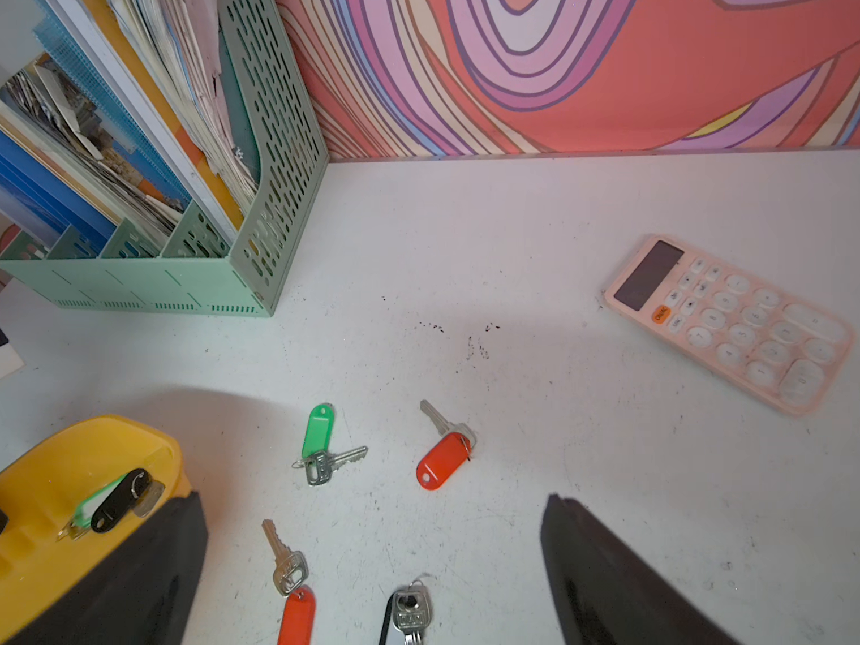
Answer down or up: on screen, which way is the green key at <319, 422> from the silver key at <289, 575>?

up

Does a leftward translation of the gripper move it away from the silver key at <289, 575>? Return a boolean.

false

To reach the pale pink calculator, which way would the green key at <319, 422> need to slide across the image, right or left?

right

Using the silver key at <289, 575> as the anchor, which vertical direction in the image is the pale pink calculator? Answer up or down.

up

